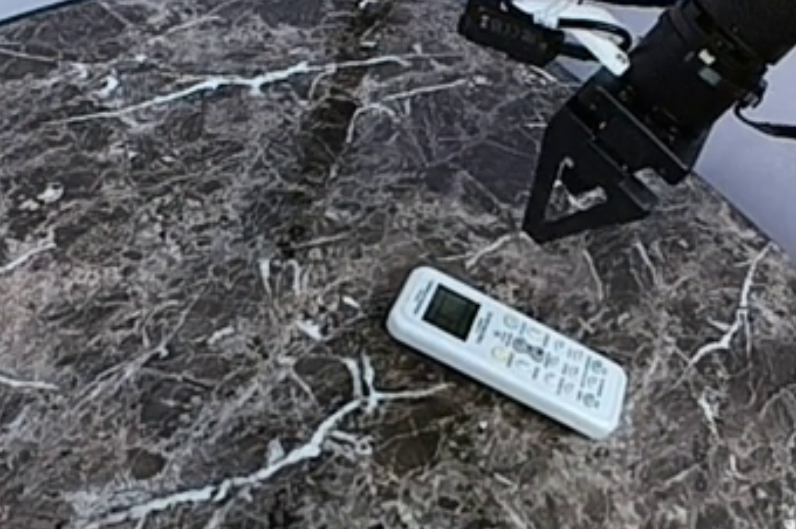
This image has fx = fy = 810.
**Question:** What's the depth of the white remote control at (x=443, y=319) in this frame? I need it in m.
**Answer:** around 0.414 metres

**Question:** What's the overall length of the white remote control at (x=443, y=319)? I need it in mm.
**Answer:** around 132 millimetres

